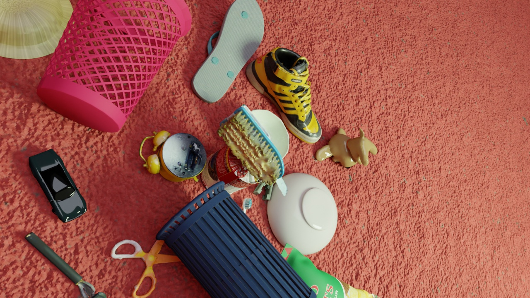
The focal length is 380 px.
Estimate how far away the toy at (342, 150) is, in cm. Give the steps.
Opposite edges: (315, 152), (377, 152)
Real span across the view ≈ 14.7 cm
Span in the image = 377 - 315 = 62 px
Distance = focal length · real span / span in the image = 380 · 14.7 / 62 = 90.1 cm
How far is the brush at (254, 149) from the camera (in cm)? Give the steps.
Opposite edges: (229, 116), (276, 179)
Real span across the view ≈ 13.3 cm
Span in the image = √((276 - 229)² + (179 - 116)²) = 79 px
Distance = focal length · real span / span in the image = 380 · 13.3 / 79 = 64.0 cm
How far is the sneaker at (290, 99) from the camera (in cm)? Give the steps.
Opposite edges: (256, 58), (320, 137)
Real span across the view ≈ 22.6 cm
Span in the image = √((320 - 256)² + (137 - 58)²) = 102 px
Distance = focal length · real span / span in the image = 380 · 22.6 / 102 = 84.2 cm
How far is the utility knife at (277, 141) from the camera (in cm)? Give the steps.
Opposite edges: (244, 105), (257, 194)
Real span across the view ≈ 17.4 cm
Span in the image = √((257 - 244)² + (194 - 105)²) = 90 px
Distance = focal length · real span / span in the image = 380 · 17.4 / 90 = 73.5 cm
